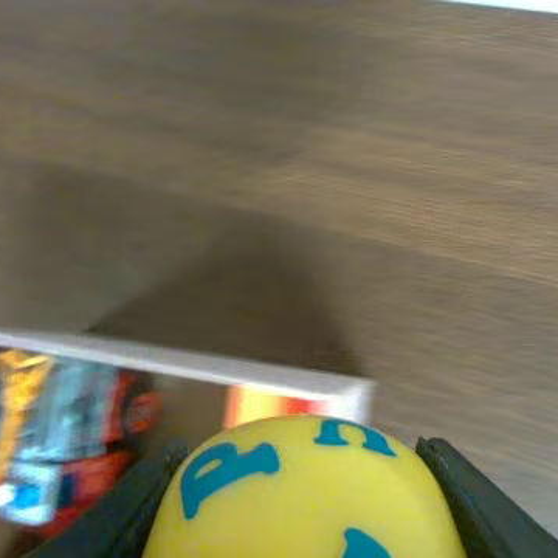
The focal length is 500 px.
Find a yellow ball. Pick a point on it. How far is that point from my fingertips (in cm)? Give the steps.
Where the fingertips would meet: pixel (306, 462), depth ≈ 9.5 cm
Yellow ball: pixel (299, 487), depth ≈ 7.0 cm
Ahead = object depth - fingertip depth = 7.0 - 9.5 = -2.5 cm
Right of the fingertips ≈ -0.1 cm
Down from the fingertips ≈ -0.6 cm
Total distance = √(ahead² + right² + down²) = √((-2.5)² + (-0.1)² + (-0.6)²) = 2.6 cm
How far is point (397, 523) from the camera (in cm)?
6.9
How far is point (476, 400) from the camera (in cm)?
25.6
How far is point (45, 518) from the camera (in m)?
0.226
